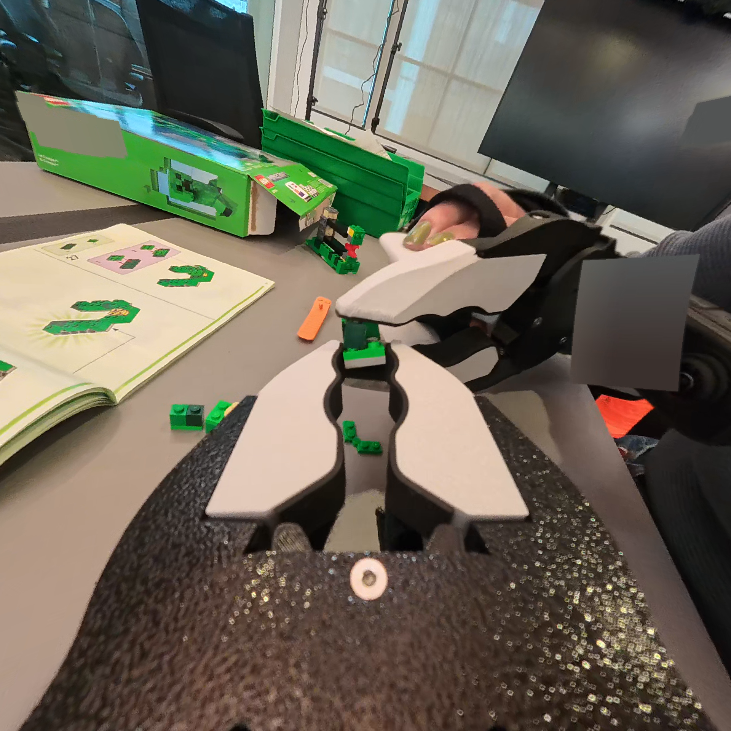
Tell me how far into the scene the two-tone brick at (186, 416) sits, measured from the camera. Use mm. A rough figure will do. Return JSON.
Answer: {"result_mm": 170}
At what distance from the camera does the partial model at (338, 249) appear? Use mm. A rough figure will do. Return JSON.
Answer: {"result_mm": 423}
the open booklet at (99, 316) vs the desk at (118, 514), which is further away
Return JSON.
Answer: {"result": "open booklet"}
